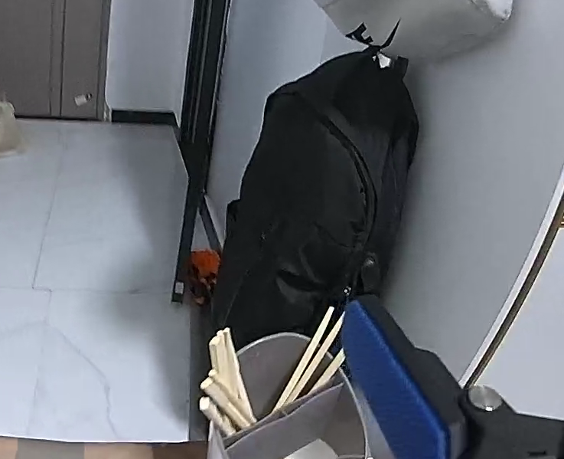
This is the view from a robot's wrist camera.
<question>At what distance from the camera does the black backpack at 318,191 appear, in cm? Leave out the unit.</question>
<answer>49.0</answer>
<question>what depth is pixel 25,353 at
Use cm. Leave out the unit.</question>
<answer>93.9</answer>
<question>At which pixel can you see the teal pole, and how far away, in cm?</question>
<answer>Not in the image</answer>
